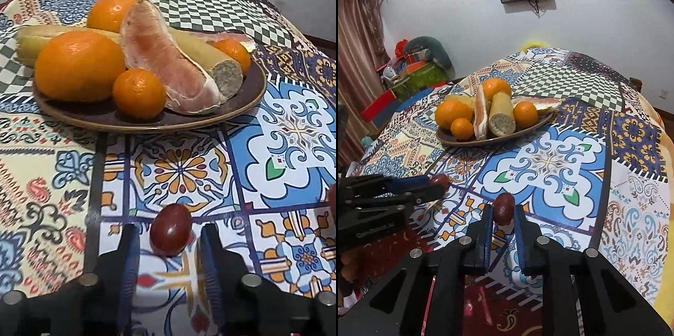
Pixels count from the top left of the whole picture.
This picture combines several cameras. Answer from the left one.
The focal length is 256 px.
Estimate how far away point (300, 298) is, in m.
0.067
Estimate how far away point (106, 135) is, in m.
0.164
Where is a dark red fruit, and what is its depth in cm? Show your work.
Pixel: (170, 235)
Opposite edges: (171, 203), (171, 257)
Size in pixels = 257 − 203 = 54 px
True size ≈ 2.7 cm
Distance from the camera = focal length × true size ÷ size in pixels = 256 × 2.7 ÷ 54 = 12.8 cm
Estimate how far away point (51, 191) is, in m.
0.134
